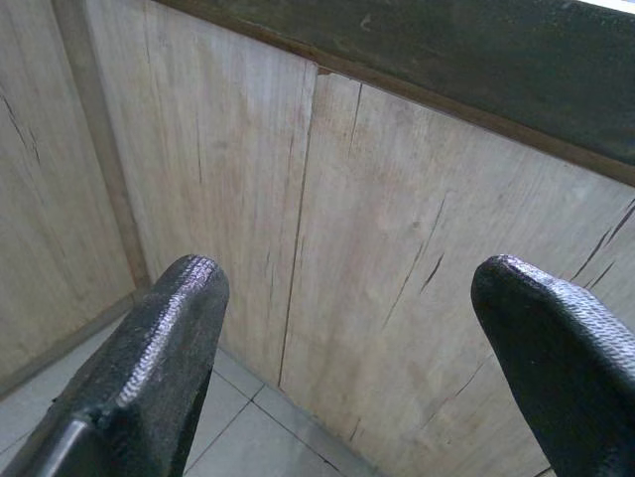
### If you stretched a string from the point at (500,34) straight to the point at (376,158), how long would it be?
15.3 centimeters.

### If I drew a straight line from the point at (409,229) to the point at (46,205), how long would it be?
60.3 centimeters.

### Find which of the point at (46,205) and the point at (376,158) lies farther from the camera.
The point at (46,205).

### Of the point at (81,279) and the point at (409,229), which has the smaller depth?
The point at (409,229).

### Using depth, how far is the point at (470,224) from the point at (81,279)?
74.7 centimeters.

### I'm trying to tell which is farther from the camera, the point at (205,219) or the point at (470,224).
The point at (205,219).

